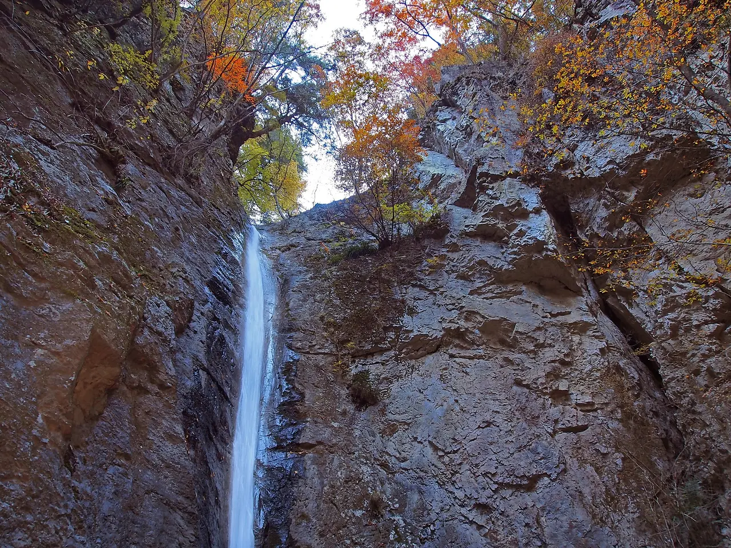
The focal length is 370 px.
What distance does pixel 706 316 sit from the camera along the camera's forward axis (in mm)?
5652

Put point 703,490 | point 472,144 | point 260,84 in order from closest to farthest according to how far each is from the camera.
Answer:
1. point 703,490
2. point 472,144
3. point 260,84

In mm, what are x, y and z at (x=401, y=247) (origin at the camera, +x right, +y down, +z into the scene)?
(952, -697, 9727)

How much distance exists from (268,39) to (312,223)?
5676 millimetres

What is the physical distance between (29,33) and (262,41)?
17.6 feet

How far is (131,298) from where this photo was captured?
4.21 m

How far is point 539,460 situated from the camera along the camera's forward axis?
5633mm

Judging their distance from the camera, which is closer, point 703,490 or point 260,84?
point 703,490

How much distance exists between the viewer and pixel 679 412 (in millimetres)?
5742

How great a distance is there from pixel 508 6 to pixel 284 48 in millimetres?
8548

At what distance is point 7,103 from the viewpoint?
13.6 ft

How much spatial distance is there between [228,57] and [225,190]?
3.89m

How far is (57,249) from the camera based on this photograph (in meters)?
3.54

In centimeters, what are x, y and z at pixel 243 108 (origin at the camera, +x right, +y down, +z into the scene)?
(-430, -585, 1307)

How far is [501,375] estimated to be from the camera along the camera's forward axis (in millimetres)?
6664

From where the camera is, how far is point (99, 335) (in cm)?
346

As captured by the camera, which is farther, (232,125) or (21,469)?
(232,125)

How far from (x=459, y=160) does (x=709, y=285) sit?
23.4ft

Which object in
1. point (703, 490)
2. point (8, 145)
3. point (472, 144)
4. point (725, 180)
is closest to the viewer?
point (8, 145)

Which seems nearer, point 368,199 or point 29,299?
point 29,299

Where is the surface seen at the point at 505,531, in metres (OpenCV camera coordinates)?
(1.96, 3.59, 5.18)

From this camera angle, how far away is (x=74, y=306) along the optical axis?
3373mm

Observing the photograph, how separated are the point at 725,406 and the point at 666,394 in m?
0.87
